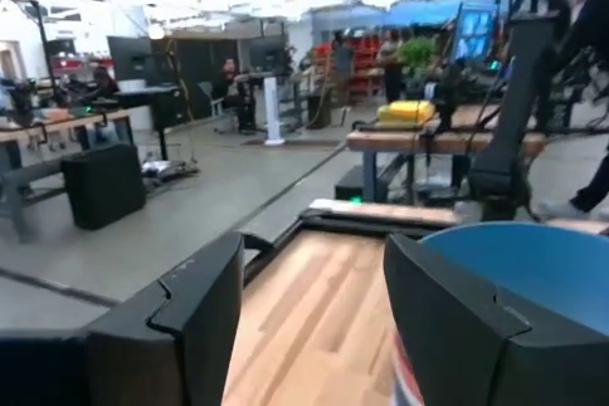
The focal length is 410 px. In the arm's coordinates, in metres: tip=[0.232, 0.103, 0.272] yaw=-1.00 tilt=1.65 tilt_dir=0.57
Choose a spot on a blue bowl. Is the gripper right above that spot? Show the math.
Blue bowl: pixel (576, 272)
Spot straight below the gripper: below the picture
Offset right in the picture ≈ 0.184 m
Offset up in the picture ≈ 0.155 m
Picture right, in the arm's axes = (cos(yaw), sin(yaw)) = (cos(-1.00), sin(-1.00)) = (0.540, -0.841)
Picture up, in the arm's axes = (-sin(yaw), cos(yaw)) = (0.841, 0.540)
Move = offset right · picture right + offset up · picture up = 0.184 · (0.540, -0.841) + 0.155 · (0.841, 0.540) = (0.230, -0.071) m
New position = tip + move = (0.232, 0.103) + (0.230, -0.071) = (0.462, 0.032) m
Length of the move = √(0.230² + (-0.071)²) = 0.241 m
Lined up (within 0.02 m)? 0.241 ≥ 0.02, so no
